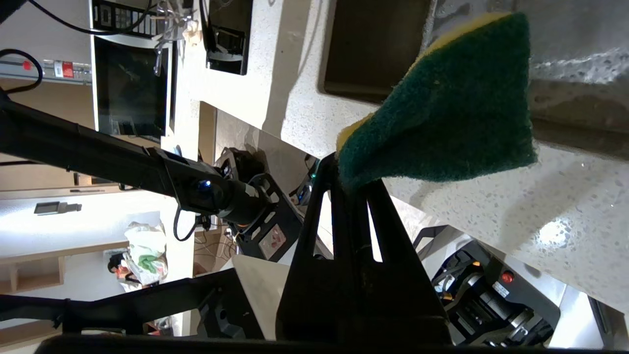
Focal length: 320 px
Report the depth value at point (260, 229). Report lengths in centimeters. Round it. 67 cm
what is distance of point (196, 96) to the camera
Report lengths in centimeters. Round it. 107 cm
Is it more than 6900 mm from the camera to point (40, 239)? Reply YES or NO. NO
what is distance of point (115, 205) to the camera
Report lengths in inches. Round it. 119 in
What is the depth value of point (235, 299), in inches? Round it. 12 in
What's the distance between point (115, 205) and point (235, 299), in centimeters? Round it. 329 cm
